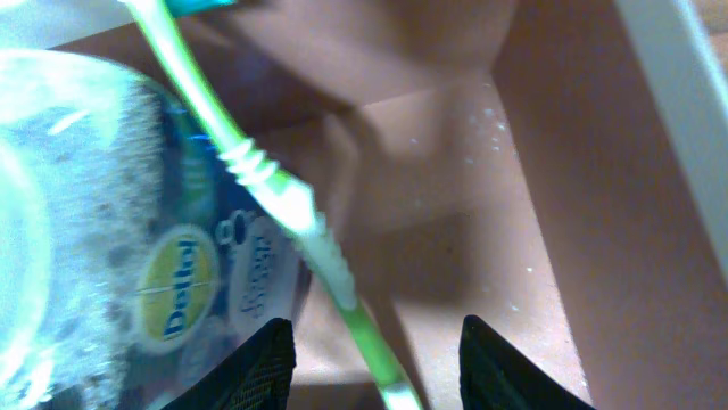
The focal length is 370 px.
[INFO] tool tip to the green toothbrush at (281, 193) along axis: 0.6 cm.
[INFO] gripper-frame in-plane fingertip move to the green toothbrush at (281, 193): Left by 1.9 cm, up by 3.8 cm.
